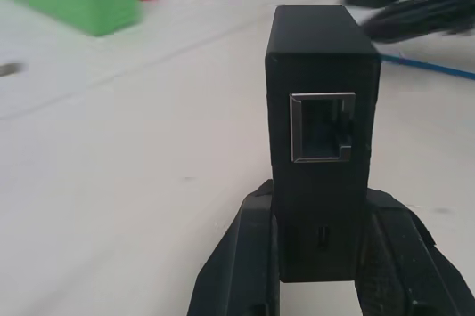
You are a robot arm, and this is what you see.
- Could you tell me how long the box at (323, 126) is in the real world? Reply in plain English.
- Lengthwise, the box at (323, 126) comes in at around 0.074 metres.
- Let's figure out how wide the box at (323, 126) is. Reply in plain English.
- Edge to edge, the box at (323, 126) spans 0.021 metres.
